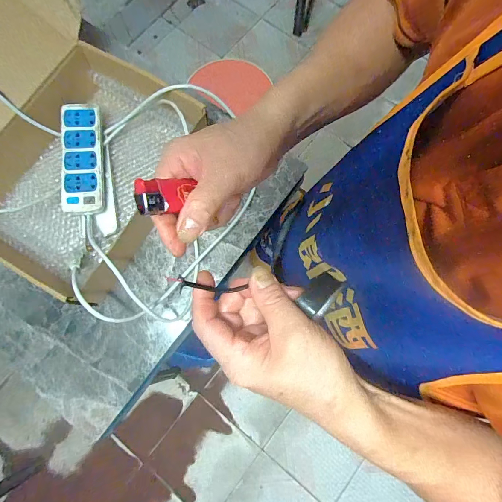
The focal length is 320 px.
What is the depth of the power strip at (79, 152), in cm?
57.3
